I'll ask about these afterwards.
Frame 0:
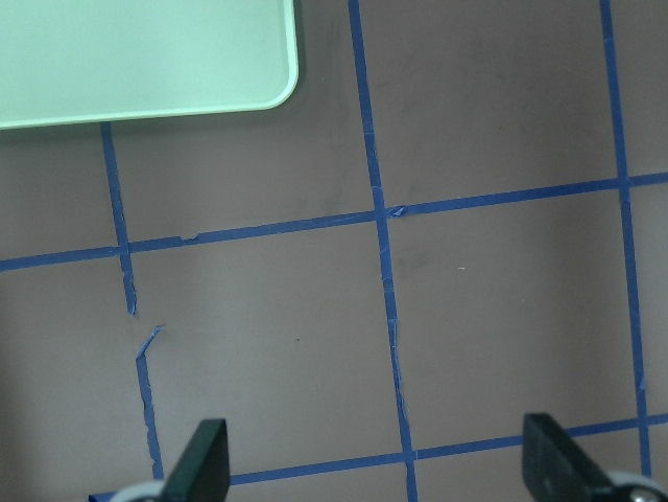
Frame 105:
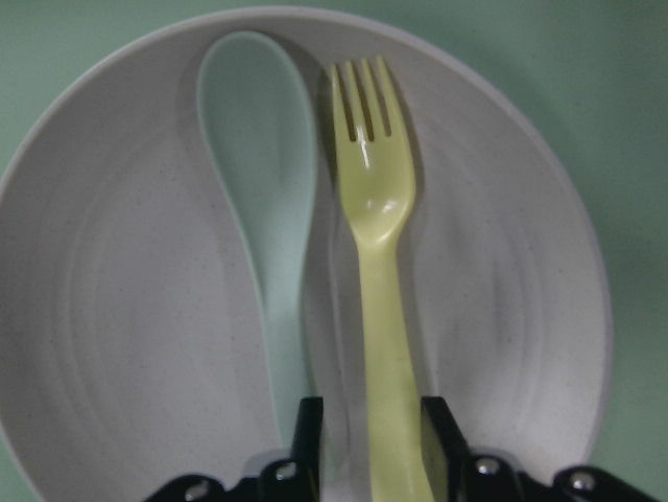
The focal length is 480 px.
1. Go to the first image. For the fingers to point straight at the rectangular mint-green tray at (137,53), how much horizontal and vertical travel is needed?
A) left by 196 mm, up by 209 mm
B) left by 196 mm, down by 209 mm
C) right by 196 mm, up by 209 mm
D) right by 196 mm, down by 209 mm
A
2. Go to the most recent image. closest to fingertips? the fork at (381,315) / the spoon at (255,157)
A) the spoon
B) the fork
B
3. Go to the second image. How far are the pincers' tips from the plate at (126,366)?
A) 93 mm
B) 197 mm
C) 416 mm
A
